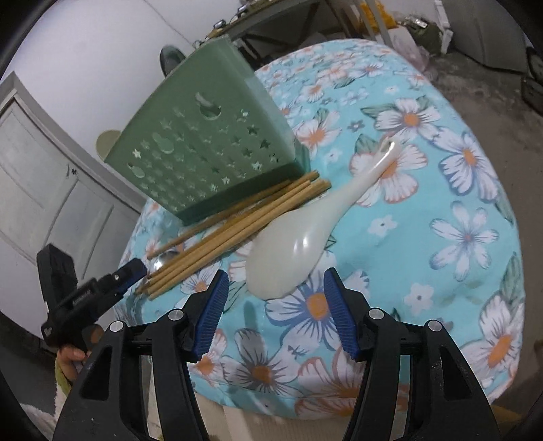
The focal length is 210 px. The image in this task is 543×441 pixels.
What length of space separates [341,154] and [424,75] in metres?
0.21

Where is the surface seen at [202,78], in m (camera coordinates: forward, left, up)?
(0.109, 0.051, 0.097)

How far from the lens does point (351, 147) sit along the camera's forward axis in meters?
0.17

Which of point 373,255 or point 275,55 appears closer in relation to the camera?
point 373,255

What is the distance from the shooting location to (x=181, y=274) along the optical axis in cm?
19.2

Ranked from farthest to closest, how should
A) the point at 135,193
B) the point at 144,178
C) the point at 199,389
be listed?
the point at 135,193, the point at 144,178, the point at 199,389

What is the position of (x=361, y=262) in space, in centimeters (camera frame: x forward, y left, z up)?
(11.5, -5.0, -2.3)

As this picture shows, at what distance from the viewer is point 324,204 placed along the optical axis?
5.67 inches

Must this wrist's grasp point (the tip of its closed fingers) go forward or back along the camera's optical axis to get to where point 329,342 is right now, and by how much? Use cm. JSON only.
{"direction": "back", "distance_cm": 2.4}

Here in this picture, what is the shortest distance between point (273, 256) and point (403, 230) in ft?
0.29

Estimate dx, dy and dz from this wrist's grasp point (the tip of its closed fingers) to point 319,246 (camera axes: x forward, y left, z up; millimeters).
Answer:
(1, -25, 22)

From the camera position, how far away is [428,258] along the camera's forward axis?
0.310 feet

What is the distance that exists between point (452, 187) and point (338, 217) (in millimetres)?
85

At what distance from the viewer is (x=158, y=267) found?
0.23m

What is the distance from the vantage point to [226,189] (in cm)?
20.3

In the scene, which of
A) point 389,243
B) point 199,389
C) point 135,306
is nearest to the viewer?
point 389,243

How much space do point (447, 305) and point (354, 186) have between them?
0.10 metres

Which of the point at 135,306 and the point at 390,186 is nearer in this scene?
the point at 390,186

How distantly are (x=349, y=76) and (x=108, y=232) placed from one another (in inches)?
68.20

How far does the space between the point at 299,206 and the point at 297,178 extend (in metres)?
0.03

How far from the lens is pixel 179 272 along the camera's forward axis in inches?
7.77

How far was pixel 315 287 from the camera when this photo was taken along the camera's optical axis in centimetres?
12.3

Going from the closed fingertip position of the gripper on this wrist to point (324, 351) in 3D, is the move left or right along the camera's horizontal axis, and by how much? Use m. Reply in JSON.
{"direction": "right", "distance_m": 0.027}

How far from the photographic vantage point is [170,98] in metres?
0.12

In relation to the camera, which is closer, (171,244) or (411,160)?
(411,160)

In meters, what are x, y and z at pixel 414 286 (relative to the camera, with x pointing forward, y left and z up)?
(0.093, -0.075, -0.035)

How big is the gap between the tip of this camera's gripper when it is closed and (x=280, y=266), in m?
0.01
